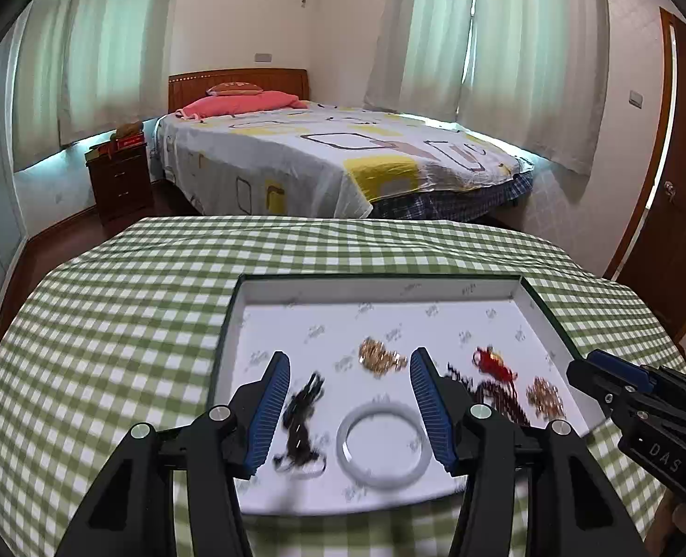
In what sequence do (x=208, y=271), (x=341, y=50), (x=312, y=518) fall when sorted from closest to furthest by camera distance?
(x=312, y=518)
(x=208, y=271)
(x=341, y=50)

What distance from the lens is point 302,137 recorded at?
0.70m

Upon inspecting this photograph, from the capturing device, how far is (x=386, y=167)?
557 millimetres

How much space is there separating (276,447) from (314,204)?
487mm

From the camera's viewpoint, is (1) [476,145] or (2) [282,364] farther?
(1) [476,145]

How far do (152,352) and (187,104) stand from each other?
230.4cm

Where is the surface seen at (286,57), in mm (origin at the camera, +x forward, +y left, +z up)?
(2078, 556, 2112)

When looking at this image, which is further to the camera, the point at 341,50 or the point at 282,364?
the point at 341,50

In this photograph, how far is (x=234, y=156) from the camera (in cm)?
77.0

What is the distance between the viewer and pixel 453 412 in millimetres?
76

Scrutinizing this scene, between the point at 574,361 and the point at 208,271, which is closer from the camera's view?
the point at 574,361

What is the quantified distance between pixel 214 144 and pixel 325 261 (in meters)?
0.82

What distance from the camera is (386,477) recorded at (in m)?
0.16

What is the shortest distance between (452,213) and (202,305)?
2.656ft

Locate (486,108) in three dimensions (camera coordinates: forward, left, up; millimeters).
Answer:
(1308, -831, 1009)

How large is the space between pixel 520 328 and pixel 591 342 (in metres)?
0.13

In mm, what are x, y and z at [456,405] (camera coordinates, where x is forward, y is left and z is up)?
(78, -35, -40)

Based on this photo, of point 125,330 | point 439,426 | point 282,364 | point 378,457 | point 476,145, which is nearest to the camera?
point 439,426

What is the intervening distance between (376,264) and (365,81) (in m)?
2.22

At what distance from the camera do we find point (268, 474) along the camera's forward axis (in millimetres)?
153

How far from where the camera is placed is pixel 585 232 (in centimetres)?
121.4

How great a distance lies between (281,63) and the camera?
2.10m

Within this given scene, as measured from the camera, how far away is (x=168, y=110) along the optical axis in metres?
1.60
